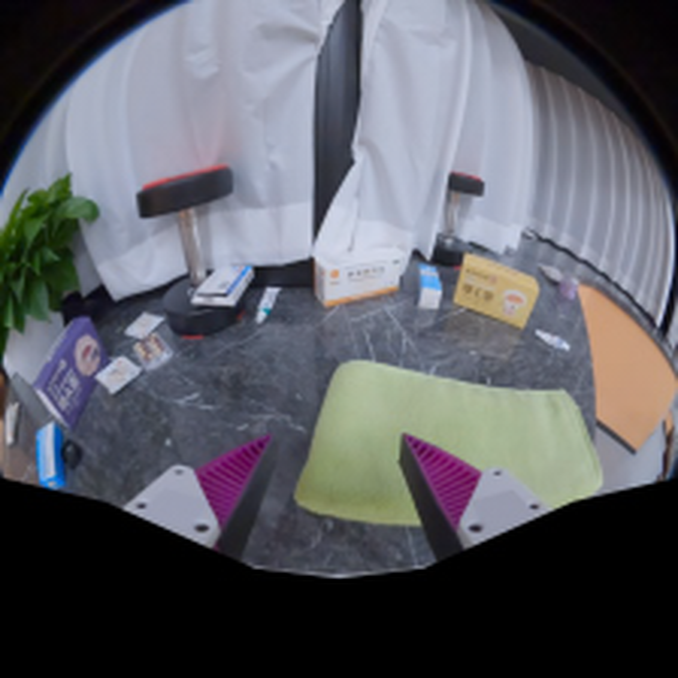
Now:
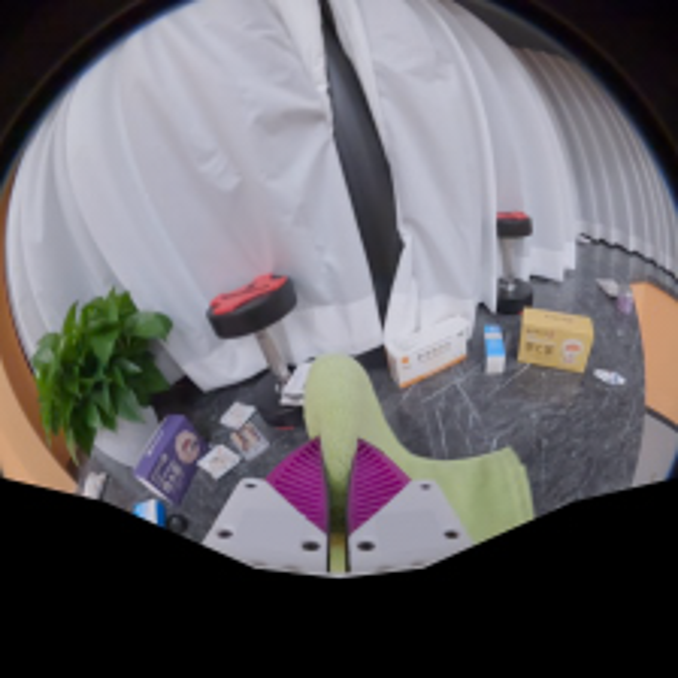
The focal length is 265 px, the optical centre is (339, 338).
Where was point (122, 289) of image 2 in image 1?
[66, 173]
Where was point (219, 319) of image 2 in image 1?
[146, 193]
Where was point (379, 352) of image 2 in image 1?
[307, 265]
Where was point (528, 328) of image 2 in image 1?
[468, 270]
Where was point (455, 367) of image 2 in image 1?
[386, 296]
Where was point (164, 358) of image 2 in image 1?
[84, 261]
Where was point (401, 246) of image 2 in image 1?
[350, 163]
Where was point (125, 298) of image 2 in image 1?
[65, 181]
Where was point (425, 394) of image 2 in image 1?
[352, 315]
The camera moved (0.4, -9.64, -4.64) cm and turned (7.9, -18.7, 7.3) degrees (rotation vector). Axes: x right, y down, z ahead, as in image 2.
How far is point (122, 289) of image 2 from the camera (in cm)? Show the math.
In image 1: (66, 173)
Lens distortion: too large to triangulate
Depth by eye ≈ 37.8 cm
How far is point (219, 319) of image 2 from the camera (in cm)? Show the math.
In image 1: (146, 193)
Lens distortion: too large to triangulate
Depth by eye ≈ 38.8 cm
